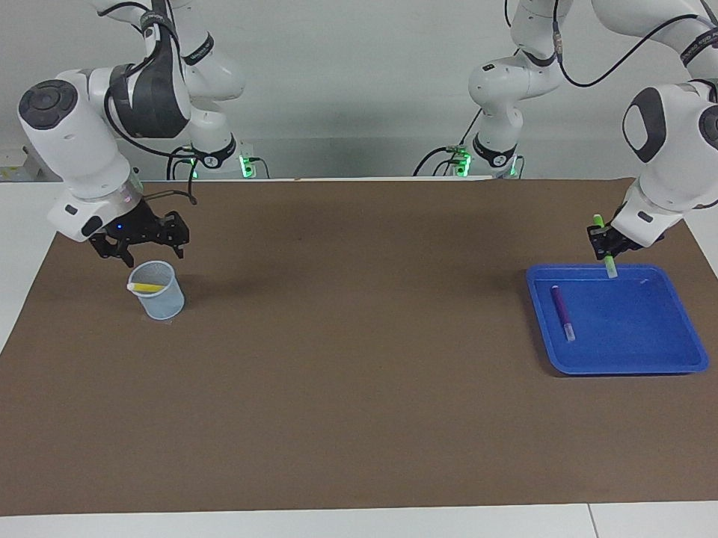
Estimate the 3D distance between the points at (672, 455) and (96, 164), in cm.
106.2
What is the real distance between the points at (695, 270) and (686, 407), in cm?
36.8
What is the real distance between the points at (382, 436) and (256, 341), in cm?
32.4
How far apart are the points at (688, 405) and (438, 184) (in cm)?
74.1
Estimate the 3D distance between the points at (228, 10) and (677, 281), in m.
1.504
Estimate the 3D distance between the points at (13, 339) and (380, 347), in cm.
76.3
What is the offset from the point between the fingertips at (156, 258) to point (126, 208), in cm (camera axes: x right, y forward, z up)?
3.1, -16.8, 6.8
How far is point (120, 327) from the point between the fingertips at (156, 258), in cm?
24.8
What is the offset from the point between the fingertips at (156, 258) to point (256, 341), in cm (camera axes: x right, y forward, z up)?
15.0, 13.5, -17.3
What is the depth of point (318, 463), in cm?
82.7
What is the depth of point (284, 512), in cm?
77.7
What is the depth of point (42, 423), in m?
0.857
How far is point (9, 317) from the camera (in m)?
0.985
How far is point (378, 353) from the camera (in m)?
0.952
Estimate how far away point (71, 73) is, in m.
0.602
